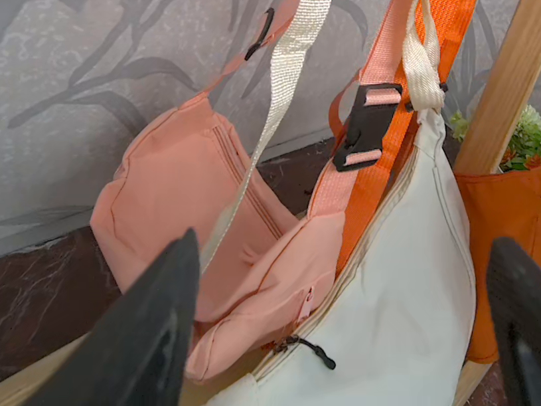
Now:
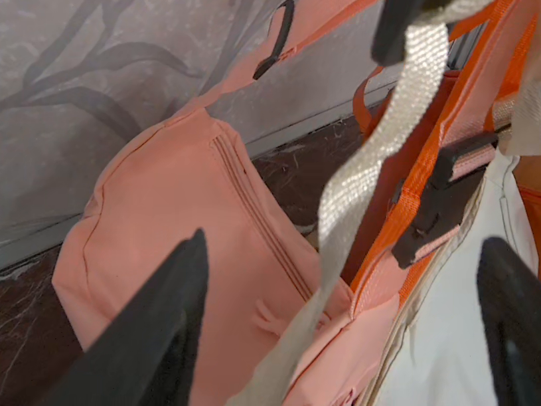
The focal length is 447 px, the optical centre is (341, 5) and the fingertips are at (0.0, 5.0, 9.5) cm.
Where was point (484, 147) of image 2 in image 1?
[391, 89]
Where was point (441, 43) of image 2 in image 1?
out of view
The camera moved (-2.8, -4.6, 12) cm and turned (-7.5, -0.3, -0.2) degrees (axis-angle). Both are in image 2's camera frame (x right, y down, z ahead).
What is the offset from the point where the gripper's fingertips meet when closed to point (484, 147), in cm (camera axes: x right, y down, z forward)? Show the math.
Match in image 1: (391, 89)
Lens distortion: small
With the camera's turn undone = (391, 89) rotated by (7.5, 0.3, 0.2) degrees = (392, 30)
Parallax in y = 30 − 147 = -117 px
Pixels from centre = 30 − 5 = 25 px
Depth = (focal length × move down − pixels from centre × move ahead) ÷ parallax = (447 × (-4.6) − 25 × 12) ÷ (-117) = (-2056.2 − 300) ÷ (-117) = -2356.2 ÷ (-117) = 20.1 cm
Right of the camera ≈ 6.5 cm
Down from the camera ≈ 6.0 cm
Offset = (right, down, depth) − fingertips = (6.5, 6.0, 20.1) − (0.0, 5.0, 9.5) = (6.5, 1.0, 10.6) cm
Between the fingers? no
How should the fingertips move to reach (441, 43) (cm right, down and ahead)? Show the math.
Match in image 1: out of view, so can't triangulate
Estimated depth ≈ 8.5 cm
Right of the camera = (x − centre x) × depth ÷ focal length = (441 − 341) × 8.5 ÷ 447 = 1.9 cm
Down from the camera = (y − centre y) × depth ÷ focal length = (43 − 5) × 8.5 ÷ 447 = 0.7 cm
Offset = (right, down, depth) − fingertips = (1.9, 0.7, 8.5) − (0.0, 5.0, 9.5) = (1.9, -4.3, -1.0) cm
Between the fingers? no
